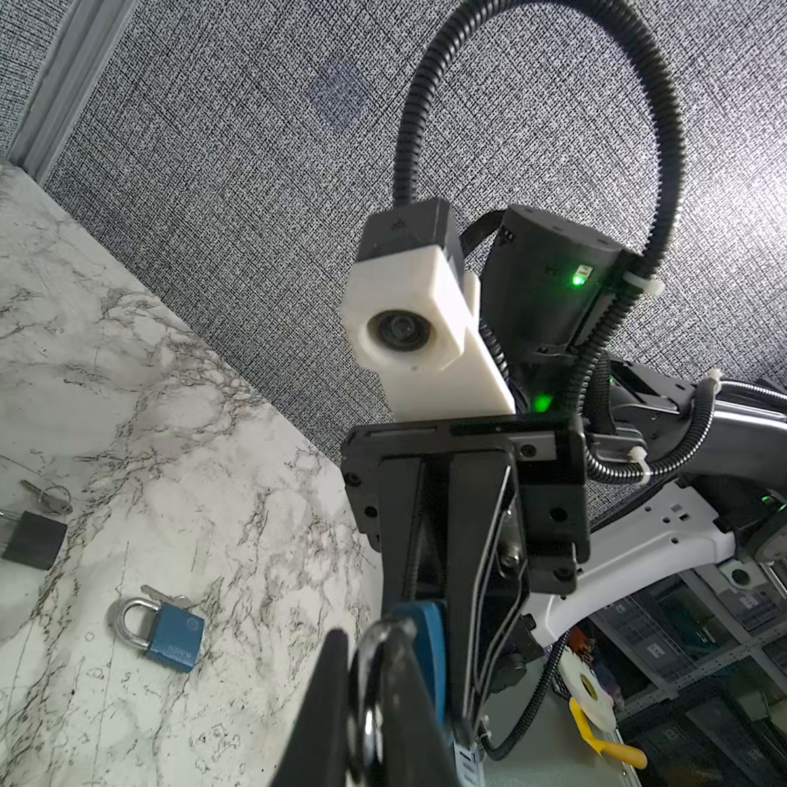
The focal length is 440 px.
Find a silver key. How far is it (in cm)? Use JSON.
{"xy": [182, 602], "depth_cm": 35.0}
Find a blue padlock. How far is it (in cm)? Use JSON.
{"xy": [174, 646], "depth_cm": 31.0}
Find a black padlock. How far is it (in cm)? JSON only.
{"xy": [33, 545], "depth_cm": 28.9}
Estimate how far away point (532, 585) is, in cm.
18.4
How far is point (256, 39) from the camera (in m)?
0.562
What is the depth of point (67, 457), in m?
0.358
